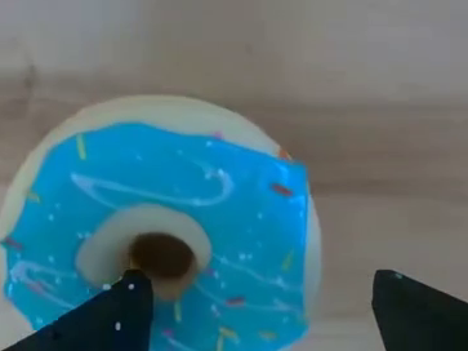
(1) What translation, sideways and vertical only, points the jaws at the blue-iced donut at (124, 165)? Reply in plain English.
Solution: Approximately 32 millimetres left and 34 millimetres up.
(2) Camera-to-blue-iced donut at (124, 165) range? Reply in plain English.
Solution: 90 millimetres.
